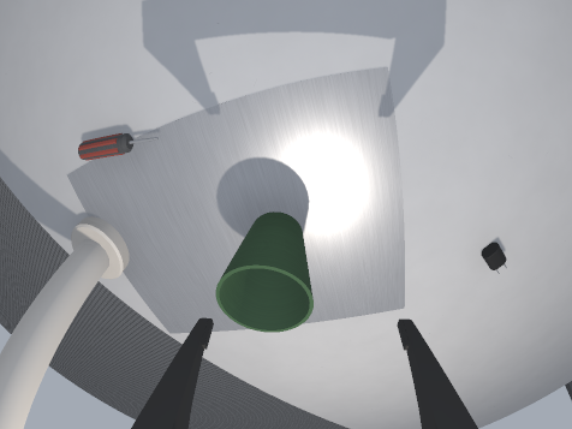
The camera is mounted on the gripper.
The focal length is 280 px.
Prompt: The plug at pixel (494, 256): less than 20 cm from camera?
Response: No

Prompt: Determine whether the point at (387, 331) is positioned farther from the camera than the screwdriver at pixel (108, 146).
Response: Yes

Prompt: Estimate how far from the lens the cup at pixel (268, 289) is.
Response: 26.5 cm

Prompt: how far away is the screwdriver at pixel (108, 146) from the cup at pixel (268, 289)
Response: 21.2 cm

